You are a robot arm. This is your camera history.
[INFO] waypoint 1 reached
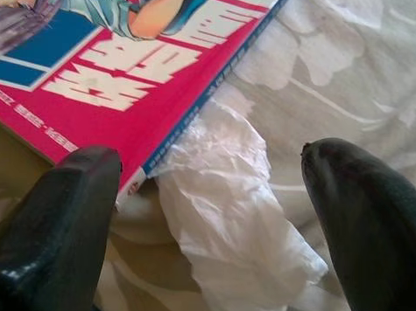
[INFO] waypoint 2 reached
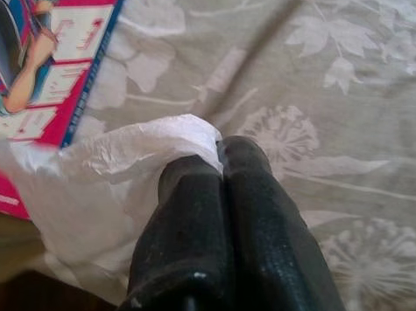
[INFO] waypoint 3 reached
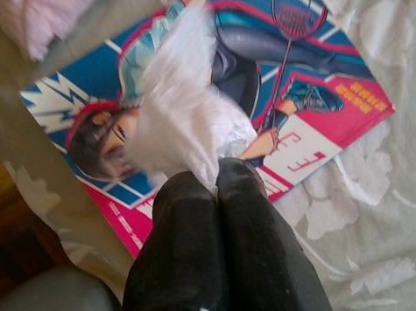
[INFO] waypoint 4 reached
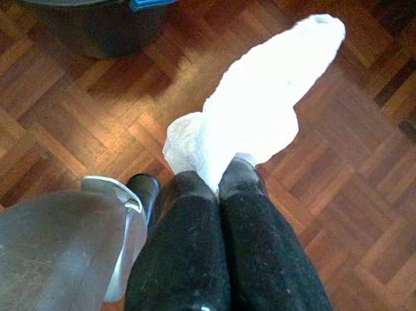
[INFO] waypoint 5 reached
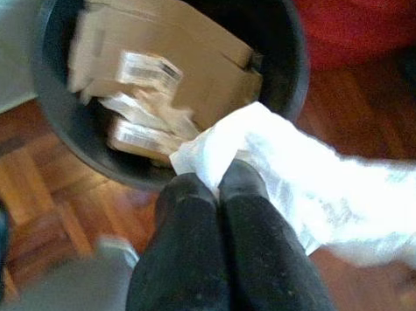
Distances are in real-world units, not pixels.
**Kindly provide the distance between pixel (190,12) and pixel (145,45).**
3.0 in

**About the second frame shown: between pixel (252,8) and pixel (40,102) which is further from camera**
pixel (252,8)

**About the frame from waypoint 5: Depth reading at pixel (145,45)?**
18.7 in

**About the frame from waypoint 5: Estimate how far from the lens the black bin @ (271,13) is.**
17.6 in

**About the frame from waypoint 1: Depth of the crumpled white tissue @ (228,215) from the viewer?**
4.8 in

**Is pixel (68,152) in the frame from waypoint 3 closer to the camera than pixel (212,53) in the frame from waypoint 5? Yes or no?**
yes

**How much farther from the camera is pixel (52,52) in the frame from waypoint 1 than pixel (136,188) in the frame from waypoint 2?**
1.1 in

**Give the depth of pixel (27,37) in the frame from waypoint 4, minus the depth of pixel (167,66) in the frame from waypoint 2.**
15.2 in

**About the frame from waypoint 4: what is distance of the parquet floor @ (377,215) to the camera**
27.7 in

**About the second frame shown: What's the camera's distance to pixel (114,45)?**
9.6 in

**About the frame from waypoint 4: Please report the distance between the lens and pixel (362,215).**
27.7 in

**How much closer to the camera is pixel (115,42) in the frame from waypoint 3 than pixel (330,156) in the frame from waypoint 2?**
1.4 in

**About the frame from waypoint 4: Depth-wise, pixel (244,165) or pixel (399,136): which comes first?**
pixel (244,165)

